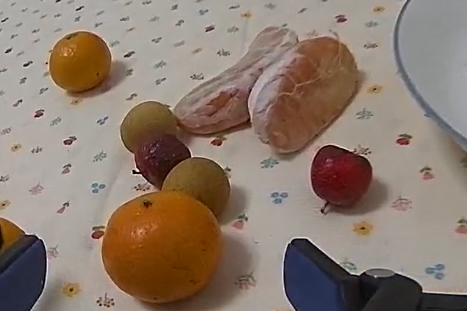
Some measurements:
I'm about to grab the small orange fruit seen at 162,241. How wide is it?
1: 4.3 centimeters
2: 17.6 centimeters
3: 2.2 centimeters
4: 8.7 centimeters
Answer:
1
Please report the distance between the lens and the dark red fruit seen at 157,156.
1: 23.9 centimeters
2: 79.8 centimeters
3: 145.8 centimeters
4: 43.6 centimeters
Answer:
1
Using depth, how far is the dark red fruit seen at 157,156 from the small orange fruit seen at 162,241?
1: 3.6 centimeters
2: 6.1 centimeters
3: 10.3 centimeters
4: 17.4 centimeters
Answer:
2
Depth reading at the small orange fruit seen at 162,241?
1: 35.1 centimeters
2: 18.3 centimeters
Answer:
2
